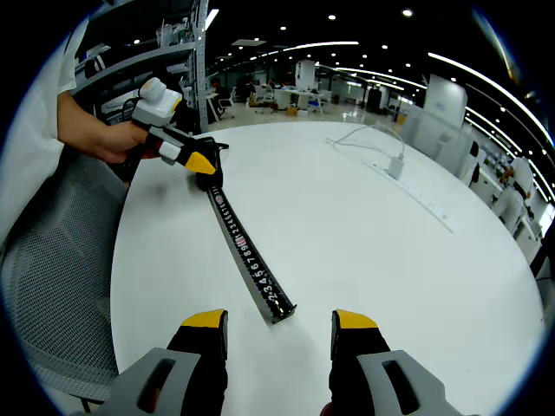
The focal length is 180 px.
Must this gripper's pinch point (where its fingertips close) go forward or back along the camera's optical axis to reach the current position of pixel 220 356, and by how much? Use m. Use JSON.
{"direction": "back", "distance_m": 0.060}

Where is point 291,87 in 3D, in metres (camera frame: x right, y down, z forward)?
(0.316, -3.555, 4.011)

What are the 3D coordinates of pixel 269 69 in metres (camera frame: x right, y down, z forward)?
(-0.319, -4.446, 4.086)

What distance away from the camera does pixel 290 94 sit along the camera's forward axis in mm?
3730

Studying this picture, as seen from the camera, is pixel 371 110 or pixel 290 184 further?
pixel 371 110

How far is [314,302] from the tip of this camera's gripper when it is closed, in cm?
6.0

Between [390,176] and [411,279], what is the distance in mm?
300

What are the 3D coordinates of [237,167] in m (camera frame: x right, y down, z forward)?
(-0.087, -0.106, 0.355)

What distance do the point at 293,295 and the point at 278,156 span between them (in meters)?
0.32

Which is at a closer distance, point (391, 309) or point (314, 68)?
point (391, 309)

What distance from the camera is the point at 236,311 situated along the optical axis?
0.16m

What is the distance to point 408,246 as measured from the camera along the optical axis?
235 mm

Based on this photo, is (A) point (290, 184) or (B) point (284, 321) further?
(A) point (290, 184)

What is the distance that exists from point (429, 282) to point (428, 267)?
3.0 centimetres

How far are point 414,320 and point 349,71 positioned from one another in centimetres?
624.6

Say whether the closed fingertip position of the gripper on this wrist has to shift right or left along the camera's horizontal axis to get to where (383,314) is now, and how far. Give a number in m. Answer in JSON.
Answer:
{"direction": "right", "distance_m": 0.111}

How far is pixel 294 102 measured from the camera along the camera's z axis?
3835mm

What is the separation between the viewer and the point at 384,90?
3.83 m

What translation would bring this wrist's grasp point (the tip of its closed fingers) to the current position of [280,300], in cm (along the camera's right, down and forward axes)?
(-0.4, 1.4, 3.7)

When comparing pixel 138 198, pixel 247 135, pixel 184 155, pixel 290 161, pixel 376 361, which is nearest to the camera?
pixel 376 361

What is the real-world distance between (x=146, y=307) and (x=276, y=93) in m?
4.80

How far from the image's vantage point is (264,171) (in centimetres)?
35.1

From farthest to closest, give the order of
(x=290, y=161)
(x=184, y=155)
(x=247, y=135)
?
(x=247, y=135) > (x=290, y=161) > (x=184, y=155)

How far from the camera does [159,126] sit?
21.2 cm

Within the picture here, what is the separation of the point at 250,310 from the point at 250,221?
0.12 m

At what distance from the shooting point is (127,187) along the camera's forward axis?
0.33 metres

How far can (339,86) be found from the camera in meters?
4.26
